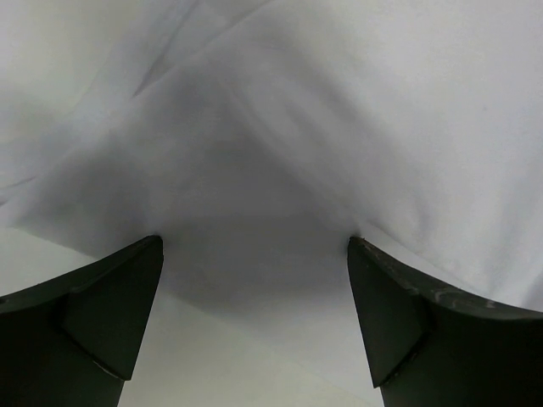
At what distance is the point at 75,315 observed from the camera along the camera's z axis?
0.276 ft

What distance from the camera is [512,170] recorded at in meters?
0.132

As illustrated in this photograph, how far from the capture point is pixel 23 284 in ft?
0.573

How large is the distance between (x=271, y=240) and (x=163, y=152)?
61 mm

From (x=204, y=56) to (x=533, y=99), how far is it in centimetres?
11.8

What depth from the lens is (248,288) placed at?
16.9 cm

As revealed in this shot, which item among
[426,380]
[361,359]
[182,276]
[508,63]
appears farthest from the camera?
[361,359]

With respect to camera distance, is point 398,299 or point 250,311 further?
point 250,311

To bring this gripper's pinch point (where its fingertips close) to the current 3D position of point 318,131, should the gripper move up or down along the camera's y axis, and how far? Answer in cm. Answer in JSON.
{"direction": "up", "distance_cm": 4.5}

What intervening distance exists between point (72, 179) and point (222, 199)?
0.214 ft

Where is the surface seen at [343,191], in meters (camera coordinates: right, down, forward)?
(0.033, -0.007, 0.140)

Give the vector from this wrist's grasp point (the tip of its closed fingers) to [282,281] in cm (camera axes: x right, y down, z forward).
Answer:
(1.4, 2.0, 1.7)

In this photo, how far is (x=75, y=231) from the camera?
0.511 ft

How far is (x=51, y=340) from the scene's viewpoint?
0.246 ft

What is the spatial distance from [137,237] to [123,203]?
18mm

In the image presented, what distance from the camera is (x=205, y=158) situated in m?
0.135

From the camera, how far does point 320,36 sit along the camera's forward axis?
11.1 cm

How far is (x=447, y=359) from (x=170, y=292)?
0.451 ft

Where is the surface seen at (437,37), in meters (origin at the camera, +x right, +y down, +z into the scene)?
(0.058, -0.057, 0.110)

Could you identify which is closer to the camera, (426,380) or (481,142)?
(426,380)

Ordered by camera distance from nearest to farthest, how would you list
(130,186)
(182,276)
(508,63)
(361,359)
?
(508,63) < (130,186) < (182,276) < (361,359)

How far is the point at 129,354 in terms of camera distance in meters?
0.116

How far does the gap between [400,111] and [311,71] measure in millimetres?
36

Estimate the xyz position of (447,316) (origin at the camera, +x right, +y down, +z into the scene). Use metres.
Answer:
(0.037, 0.022, 0.067)

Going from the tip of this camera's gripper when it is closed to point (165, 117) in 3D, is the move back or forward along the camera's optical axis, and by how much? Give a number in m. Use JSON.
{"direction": "back", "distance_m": 0.022}

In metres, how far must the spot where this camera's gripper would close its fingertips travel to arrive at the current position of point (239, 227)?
0.010

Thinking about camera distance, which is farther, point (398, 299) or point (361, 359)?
point (361, 359)
